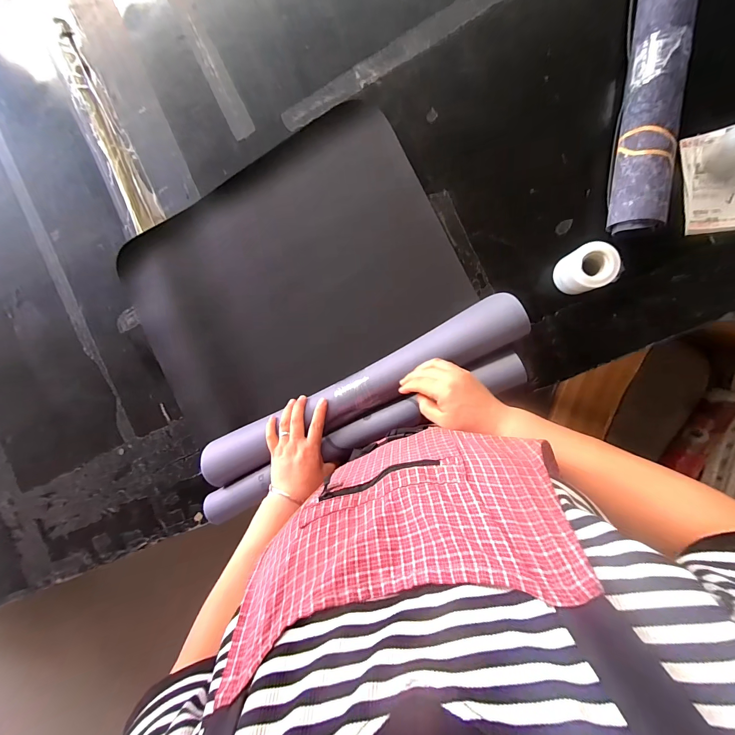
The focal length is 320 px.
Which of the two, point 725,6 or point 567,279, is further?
point 725,6

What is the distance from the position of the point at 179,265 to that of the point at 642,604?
735 mm

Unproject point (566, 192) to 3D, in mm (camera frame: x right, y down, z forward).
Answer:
(322, -285, 523)

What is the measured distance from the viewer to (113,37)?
61.4 centimetres

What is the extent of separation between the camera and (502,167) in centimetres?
52.7

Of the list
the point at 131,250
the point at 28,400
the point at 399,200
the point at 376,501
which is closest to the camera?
the point at 376,501

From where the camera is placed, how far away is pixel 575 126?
0.501 metres

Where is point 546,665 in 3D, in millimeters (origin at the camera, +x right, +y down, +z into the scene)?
(89, 149, 160)

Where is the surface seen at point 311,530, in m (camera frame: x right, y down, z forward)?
(-0.048, 0.141, 0.279)

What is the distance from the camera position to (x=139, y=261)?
0.615 m

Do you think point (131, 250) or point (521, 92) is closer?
point (521, 92)

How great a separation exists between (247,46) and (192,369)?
1.960ft

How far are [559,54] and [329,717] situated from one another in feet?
2.582

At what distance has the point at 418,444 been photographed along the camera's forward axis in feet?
1.197

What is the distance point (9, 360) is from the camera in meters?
0.686

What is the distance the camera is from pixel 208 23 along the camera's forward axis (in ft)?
1.932

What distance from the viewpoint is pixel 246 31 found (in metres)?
0.580

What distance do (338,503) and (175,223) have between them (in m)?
0.603

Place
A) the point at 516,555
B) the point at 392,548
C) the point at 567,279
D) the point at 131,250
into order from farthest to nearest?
1. the point at 131,250
2. the point at 567,279
3. the point at 392,548
4. the point at 516,555

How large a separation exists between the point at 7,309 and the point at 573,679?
1.043m

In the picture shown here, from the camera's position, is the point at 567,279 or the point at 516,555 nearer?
the point at 516,555

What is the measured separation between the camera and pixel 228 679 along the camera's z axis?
215 mm

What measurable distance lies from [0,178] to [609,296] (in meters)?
1.181
